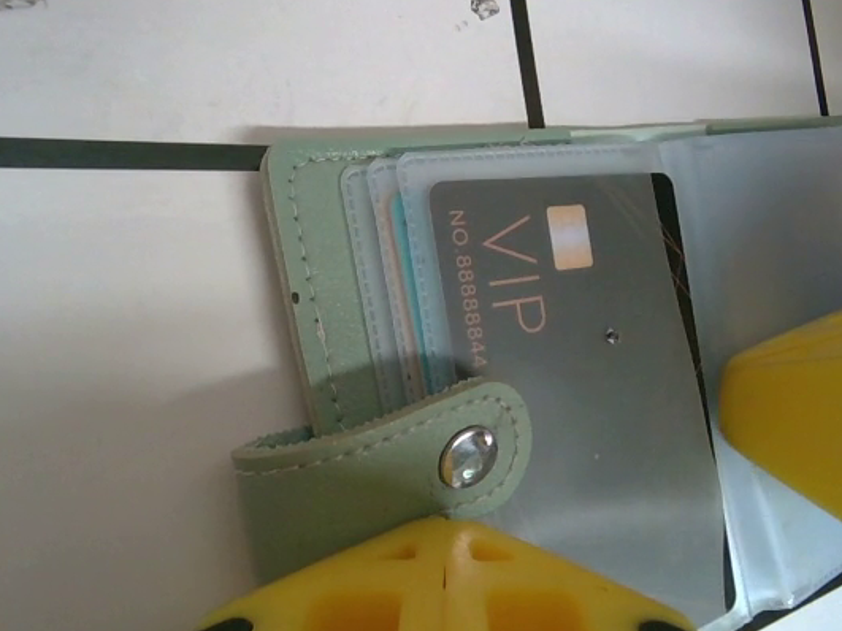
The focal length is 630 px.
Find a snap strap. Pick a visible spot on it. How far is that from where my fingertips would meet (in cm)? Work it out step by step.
Where the fingertips would meet: pixel (445, 550), depth ≈ 9.4 cm
Snap strap: pixel (471, 454), depth ≈ 8.5 cm
Ahead = object depth - fingertip depth = 8.5 - 9.4 = -0.9 cm
Right of the fingertips ≈ 0.3 cm
Down from the fingertips ≈ -1.6 cm
Total distance = √(ahead² + right² + down²) = √((-0.9)² + 0.3² + (-1.6)²) = 1.9 cm
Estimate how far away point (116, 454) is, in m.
0.081
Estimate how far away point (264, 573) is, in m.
0.078
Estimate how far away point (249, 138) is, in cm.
9.3
